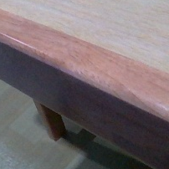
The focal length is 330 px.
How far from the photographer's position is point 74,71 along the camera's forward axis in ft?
0.511

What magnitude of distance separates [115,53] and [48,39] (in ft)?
0.126

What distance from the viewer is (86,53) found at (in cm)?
16.2

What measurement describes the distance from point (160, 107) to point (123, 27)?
80 mm

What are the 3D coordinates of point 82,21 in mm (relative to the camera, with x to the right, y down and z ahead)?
(-2, -39, 211)

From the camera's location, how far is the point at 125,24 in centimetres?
20.1

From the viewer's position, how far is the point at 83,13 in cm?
21.7

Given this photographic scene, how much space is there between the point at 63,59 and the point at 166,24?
0.226 feet

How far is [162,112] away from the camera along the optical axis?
5.14 inches

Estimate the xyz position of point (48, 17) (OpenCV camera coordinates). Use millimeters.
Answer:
(-24, -44, 221)

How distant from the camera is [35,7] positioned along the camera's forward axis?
23.1 centimetres

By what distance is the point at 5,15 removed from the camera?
19.6 cm

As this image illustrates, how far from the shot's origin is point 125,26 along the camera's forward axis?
20.0cm
